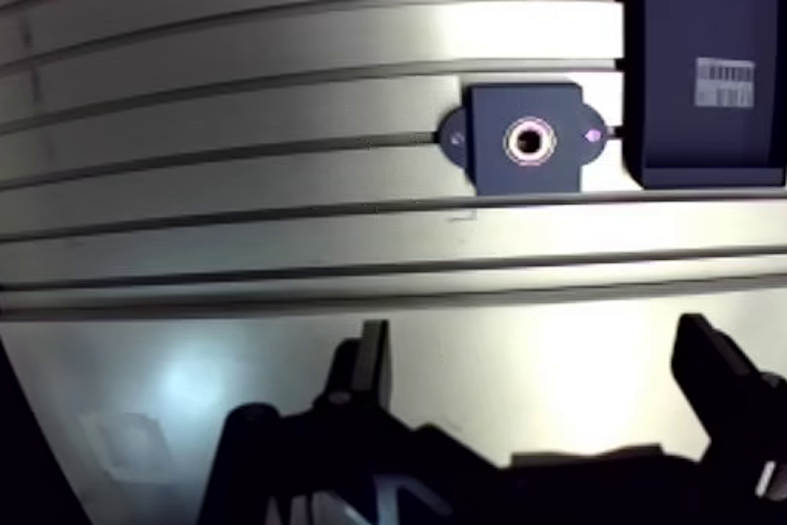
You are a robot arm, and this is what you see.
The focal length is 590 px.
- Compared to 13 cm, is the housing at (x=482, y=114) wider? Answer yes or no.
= No.
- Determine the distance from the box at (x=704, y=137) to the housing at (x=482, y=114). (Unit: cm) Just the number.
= 17.2
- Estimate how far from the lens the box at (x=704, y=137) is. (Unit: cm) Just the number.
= 40.1
